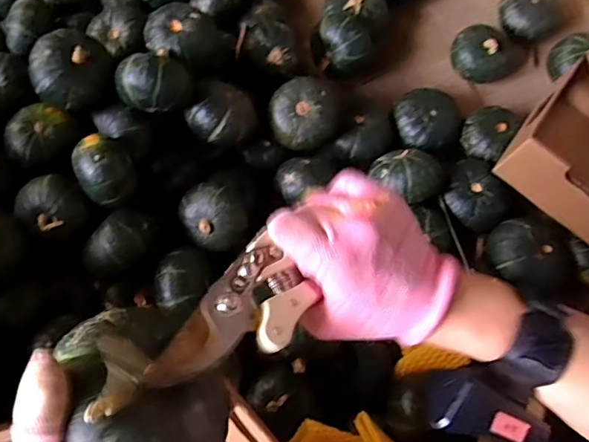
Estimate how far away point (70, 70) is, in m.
0.535
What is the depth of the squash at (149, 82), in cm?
57.0
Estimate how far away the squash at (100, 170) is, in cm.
53.5
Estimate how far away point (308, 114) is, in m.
0.610
